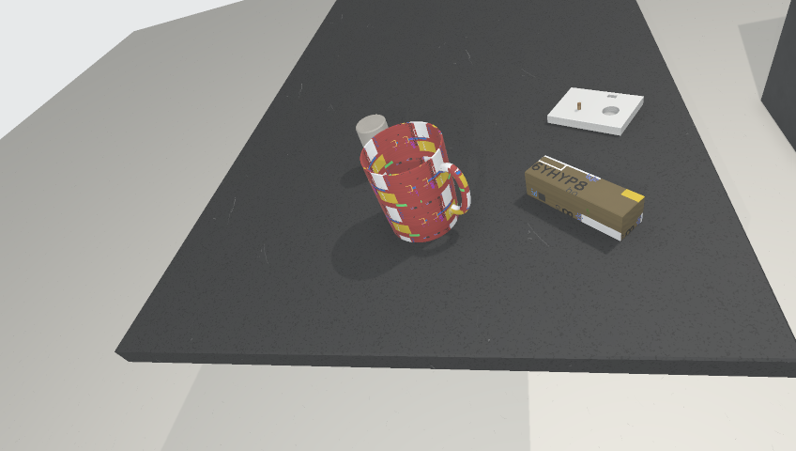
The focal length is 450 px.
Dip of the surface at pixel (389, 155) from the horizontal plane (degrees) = 89
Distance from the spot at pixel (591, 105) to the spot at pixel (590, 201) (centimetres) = 21.0
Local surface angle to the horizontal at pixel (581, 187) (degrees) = 0
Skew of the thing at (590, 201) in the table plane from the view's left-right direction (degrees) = 53
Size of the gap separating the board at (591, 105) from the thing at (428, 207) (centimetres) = 18.1
